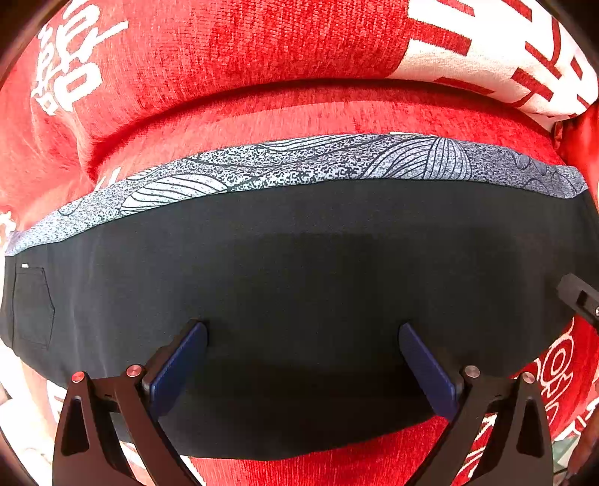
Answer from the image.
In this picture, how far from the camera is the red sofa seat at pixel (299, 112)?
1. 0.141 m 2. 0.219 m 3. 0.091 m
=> 1
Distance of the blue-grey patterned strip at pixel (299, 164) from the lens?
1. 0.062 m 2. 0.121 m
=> 2
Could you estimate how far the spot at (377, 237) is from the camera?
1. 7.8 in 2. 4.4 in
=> 2
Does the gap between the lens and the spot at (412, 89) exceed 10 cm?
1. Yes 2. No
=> 1
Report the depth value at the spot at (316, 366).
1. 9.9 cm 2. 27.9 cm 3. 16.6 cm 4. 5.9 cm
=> 1
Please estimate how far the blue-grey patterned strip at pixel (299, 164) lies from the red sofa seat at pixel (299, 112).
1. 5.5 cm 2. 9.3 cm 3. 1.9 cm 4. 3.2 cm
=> 1
